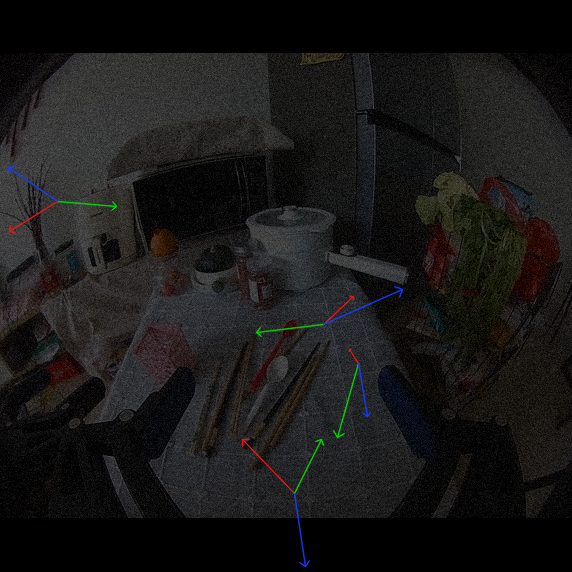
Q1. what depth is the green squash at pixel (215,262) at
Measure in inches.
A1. 21.8 inches

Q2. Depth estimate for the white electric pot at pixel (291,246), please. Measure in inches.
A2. 19.2 inches

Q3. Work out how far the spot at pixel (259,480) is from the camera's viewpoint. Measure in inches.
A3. 8.7 inches

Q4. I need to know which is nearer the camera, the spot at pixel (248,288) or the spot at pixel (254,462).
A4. The spot at pixel (254,462)

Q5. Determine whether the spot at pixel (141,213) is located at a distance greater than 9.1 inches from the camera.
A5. Yes

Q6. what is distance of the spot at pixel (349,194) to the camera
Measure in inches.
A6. 24.3 inches

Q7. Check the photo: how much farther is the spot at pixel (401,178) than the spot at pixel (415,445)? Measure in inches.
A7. 19.7 inches

